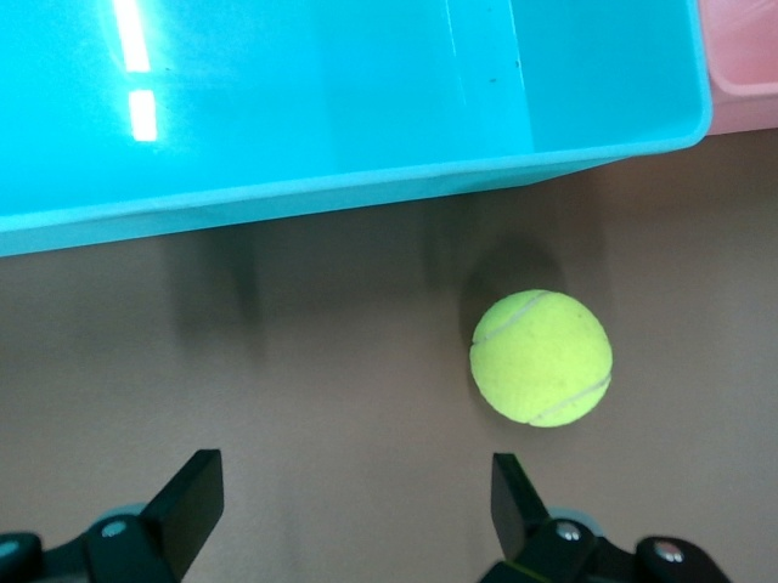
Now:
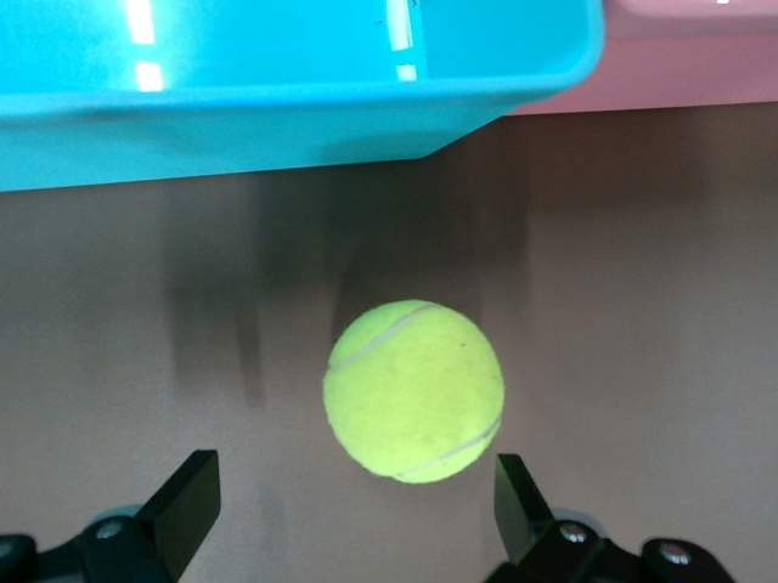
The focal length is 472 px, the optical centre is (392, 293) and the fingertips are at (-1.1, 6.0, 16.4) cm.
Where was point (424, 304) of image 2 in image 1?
[543, 291]
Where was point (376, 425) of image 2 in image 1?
[522, 376]
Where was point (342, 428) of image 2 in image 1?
[493, 382]
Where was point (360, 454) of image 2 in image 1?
[509, 401]
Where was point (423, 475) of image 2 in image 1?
[559, 417]
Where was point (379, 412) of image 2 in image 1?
[524, 365]
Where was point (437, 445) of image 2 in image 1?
[568, 388]
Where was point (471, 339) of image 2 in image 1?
[584, 312]
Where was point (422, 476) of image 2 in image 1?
[558, 418]
